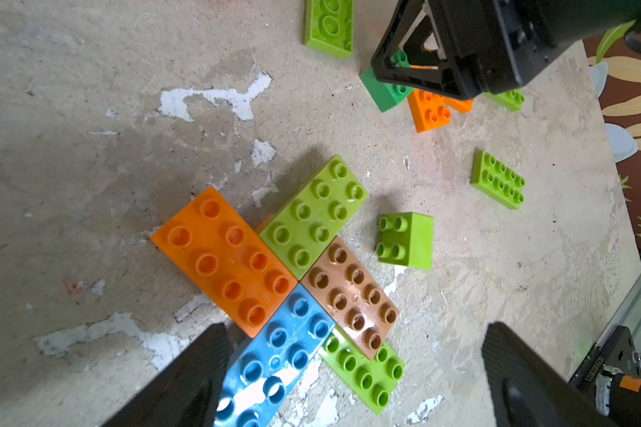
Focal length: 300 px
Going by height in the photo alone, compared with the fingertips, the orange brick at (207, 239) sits higher.
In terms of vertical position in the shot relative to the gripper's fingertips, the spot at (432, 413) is further down.
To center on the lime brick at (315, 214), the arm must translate left.
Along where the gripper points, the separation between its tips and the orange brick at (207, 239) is 4.7cm.
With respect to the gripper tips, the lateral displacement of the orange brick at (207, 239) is 7.0cm to the left.
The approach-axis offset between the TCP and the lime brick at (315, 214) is 7.8cm.
